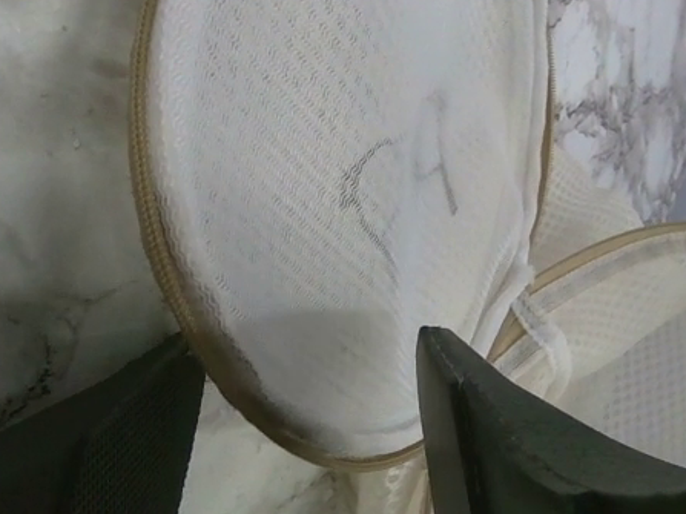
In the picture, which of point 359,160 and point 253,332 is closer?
point 253,332

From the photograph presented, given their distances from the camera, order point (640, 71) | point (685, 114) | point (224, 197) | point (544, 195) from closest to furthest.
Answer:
point (224, 197) < point (544, 195) < point (640, 71) < point (685, 114)

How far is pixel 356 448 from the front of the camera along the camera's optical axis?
0.150 meters

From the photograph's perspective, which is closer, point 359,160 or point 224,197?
point 224,197

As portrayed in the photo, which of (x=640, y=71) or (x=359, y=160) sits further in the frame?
(x=640, y=71)

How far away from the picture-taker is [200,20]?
0.369ft

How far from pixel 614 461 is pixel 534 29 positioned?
0.172 meters

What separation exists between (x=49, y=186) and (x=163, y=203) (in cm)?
2.1

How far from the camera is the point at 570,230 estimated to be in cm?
24.6

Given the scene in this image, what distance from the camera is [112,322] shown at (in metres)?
0.131

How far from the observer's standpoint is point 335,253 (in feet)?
0.505

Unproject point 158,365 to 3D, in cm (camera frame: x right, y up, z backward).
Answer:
(-3.2, -1.9, -11.5)

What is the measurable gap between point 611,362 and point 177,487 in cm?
17.0

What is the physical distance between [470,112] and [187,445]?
12.5cm

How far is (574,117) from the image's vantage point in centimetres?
31.5

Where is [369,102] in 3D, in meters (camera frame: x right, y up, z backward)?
(0.006, 0.037, -0.158)

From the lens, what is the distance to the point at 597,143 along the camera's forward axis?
1.175 feet

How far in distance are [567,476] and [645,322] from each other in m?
0.196

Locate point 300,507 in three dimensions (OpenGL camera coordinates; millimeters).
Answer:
(-14, -81, -214)

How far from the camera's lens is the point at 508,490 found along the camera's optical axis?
7.5cm

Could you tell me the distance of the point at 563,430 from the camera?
0.088m

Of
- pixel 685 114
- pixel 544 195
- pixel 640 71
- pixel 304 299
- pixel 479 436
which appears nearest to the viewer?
pixel 479 436

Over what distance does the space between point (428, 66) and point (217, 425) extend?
10.8 cm
